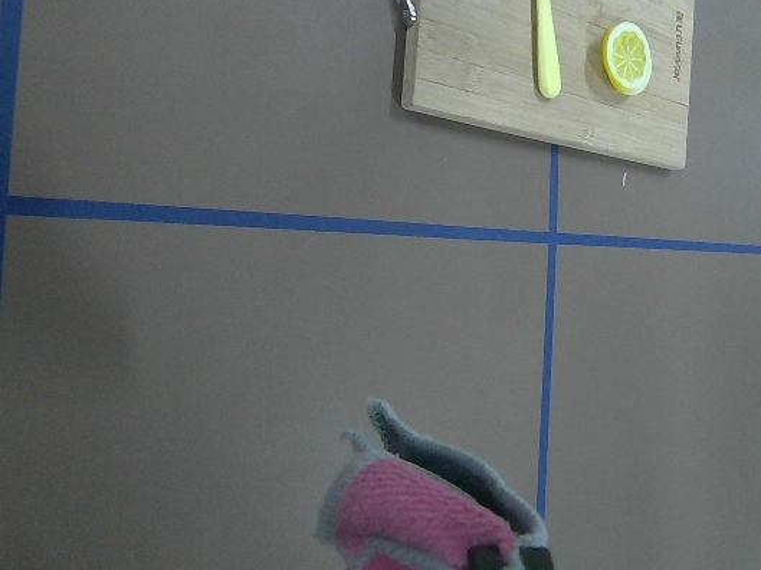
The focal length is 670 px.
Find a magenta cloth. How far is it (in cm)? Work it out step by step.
Pixel: (394, 501)
Opposite edges: (341, 503), (508, 523)
Apparent size = sqrt((508 - 341)**2 + (523 - 503)**2) = 168 px
Physical size ~ 4.9 cm
Distance = focal length * physical size / apparent size = 670 * 4.9 / 168 = 19.5 cm
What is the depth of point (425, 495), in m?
0.18
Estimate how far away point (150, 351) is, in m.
0.39
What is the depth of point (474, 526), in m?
0.18
